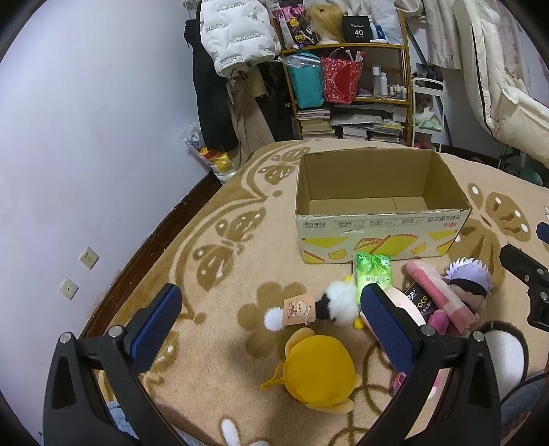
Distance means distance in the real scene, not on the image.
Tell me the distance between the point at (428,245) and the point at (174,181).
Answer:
50.3 in.
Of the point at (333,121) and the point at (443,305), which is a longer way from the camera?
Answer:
The point at (333,121).
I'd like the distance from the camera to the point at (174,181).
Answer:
46.4 in.
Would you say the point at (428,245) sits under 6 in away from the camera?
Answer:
No.
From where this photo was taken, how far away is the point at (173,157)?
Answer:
44.1 in.
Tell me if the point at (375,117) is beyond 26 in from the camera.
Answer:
Yes.
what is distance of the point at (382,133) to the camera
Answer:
41.2 in.
